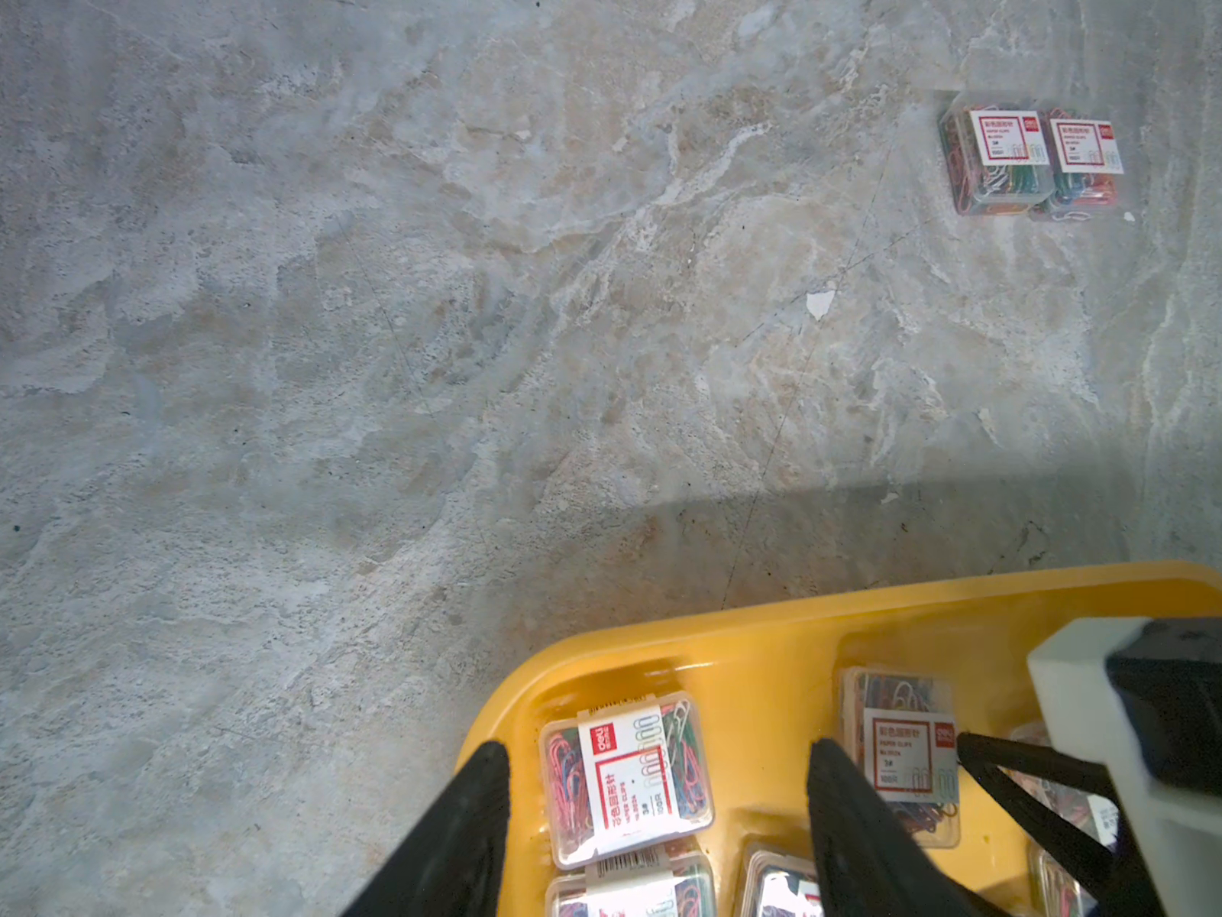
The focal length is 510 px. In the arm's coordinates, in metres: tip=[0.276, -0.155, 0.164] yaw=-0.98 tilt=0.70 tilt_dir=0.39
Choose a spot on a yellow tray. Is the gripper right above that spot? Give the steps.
Yellow tray: pixel (754, 660)
Where the gripper would land: (605, 654)
Gap right in the image: about 0.074 m
Gap up in the image: about -0.005 m
Image right, in the arm's axes = (cos(yaw), sin(yaw)) = (cos(-0.98), sin(-0.98)) = (0.557, -0.830)
Image up, in the arm's axes = (-sin(yaw), cos(yaw)) = (0.830, 0.557)
Move = gap right * image right + gap up * image up = 0.074 * (0.557, -0.830) + (-0.005) * (0.830, 0.557) = (0.037, -0.064) m
Target = tip + move = (0.276, -0.155) + (0.037, -0.064) = (0.313, -0.219) m
Length of the move = sqrt(0.037^2 + (-0.064)^2) = 0.074 m
Lined up (within 0.02 m)? 0.074 >= 0.02, so no
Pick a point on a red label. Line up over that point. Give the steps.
Red label: pixel (602, 737)
Where the gripper would land: (605, 654)
Gap right in the image: about -0.002 m
Gap up in the image: about -0.028 m
Image right, in the arm's axes = (cos(yaw), sin(yaw)) = (cos(-0.98), sin(-0.98)) = (0.557, -0.830)
Image up, in the arm's axes = (-sin(yaw), cos(yaw)) = (0.830, 0.557)
Move = gap right * image right + gap up * image up = -0.002 * (0.557, -0.830) + (-0.028) * (0.830, 0.557) = (-0.024, -0.014) m
Target = tip + move = (0.276, -0.155) + (-0.024, -0.014) = (0.252, -0.169) m
Length of the move = sqrt((-0.024)^2 + (-0.014)^2) = 0.028 m
Lined up before the move (within 0.02 m)? 0.028 >= 0.02, so no
